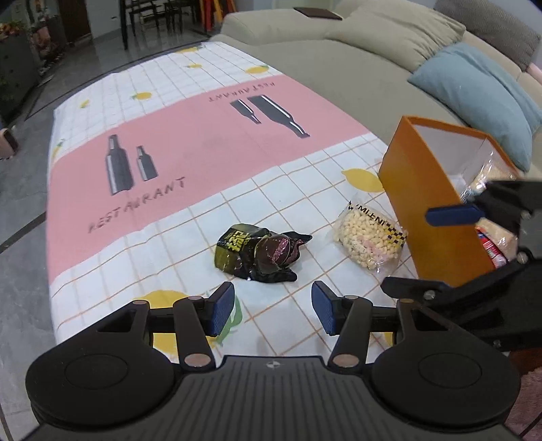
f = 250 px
depth of the orange box = 10.5 in.
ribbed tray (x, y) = Not in this picture.
dark wrapped snack position in the image = (259, 256)
the cloth-covered table at (190, 112) distance from viewpoint = 17.5 in.
